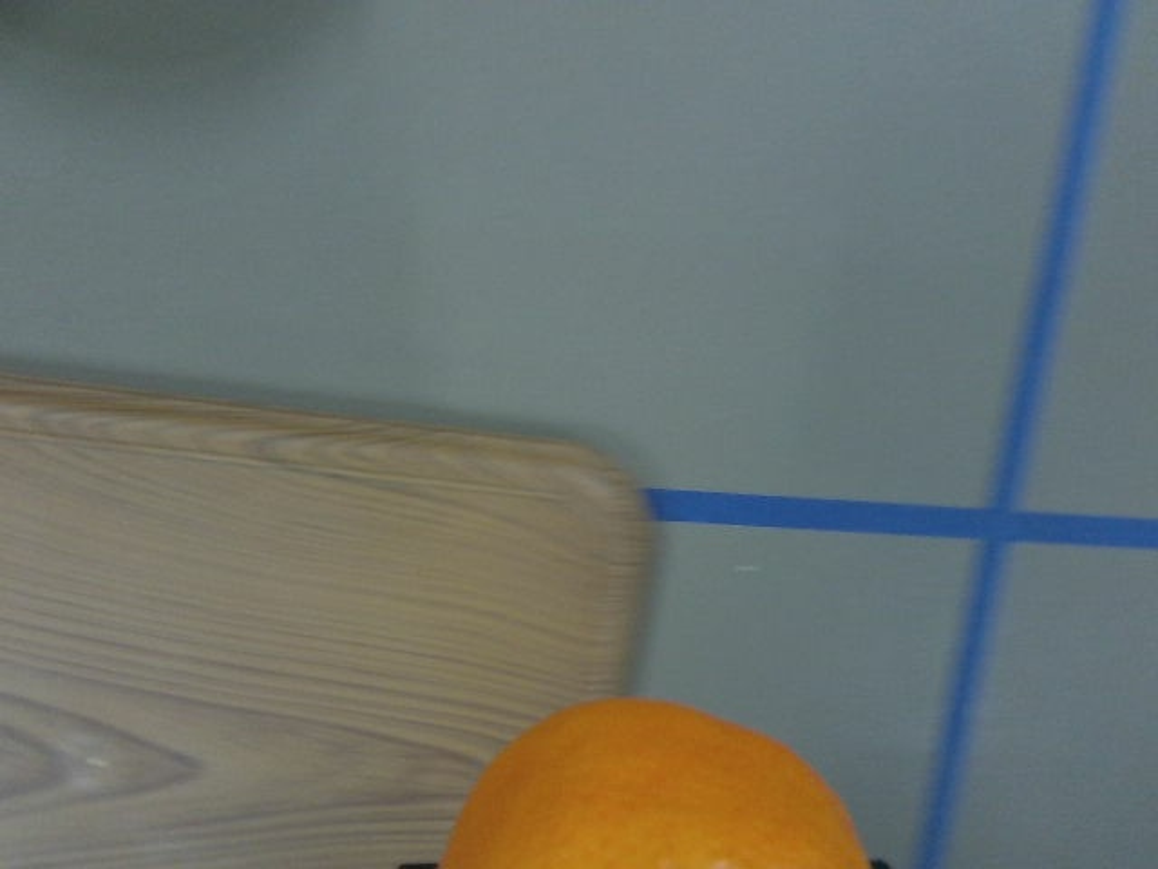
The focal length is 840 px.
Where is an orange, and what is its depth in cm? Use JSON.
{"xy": [661, 790], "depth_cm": 12.1}
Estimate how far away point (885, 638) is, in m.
0.27
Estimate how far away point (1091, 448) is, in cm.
26.3
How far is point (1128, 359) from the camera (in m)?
0.26
